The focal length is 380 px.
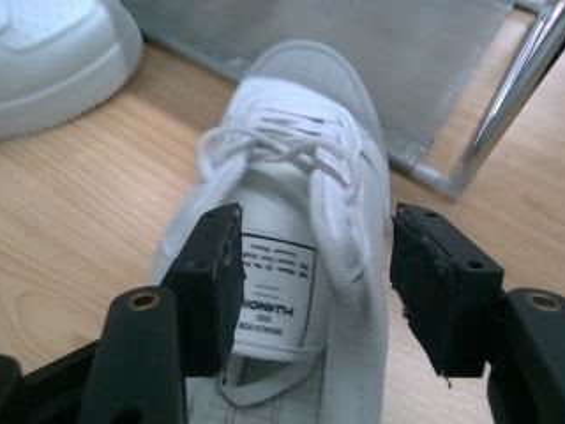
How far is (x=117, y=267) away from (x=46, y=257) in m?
0.04

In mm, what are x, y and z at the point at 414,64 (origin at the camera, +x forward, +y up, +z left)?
(321, 124, -111)

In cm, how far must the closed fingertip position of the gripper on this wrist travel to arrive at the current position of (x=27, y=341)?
17.5

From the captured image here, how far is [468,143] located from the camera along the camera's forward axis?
280 mm

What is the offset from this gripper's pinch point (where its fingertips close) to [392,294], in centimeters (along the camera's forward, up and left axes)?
(10.6, -3.8, -5.4)

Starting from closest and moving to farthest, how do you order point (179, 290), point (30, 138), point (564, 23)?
point (179, 290) → point (564, 23) → point (30, 138)

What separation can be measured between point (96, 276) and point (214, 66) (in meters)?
0.18

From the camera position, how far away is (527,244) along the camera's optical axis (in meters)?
0.24

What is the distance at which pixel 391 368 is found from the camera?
0.20m

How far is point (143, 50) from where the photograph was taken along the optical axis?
1.040ft

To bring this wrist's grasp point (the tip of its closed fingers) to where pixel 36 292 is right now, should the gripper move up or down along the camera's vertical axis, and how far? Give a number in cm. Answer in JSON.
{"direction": "down", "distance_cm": 3.6}

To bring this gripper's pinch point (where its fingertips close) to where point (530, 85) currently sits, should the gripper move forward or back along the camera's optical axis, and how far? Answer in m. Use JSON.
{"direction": "forward", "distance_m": 0.061}

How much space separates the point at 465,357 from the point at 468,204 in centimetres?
20.2

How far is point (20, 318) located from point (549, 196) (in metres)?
0.34

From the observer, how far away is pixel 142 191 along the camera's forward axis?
0.809ft

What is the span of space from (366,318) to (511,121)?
14.4 cm

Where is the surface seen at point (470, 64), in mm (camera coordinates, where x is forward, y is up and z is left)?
(325, 126, -161)

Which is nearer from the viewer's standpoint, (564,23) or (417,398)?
(564,23)

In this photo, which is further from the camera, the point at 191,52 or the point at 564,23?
the point at 191,52

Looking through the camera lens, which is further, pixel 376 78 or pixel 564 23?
pixel 376 78

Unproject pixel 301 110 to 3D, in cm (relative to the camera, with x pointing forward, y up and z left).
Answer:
(19.2, 5.1, -0.9)

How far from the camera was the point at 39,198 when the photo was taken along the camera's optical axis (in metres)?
0.24

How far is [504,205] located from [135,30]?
29.0 cm

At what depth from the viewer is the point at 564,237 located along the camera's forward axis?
0.801 feet

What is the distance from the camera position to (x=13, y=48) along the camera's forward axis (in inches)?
9.04

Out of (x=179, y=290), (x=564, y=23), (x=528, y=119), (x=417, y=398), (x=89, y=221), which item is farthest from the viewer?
(x=528, y=119)

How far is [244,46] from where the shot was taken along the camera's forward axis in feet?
1.06
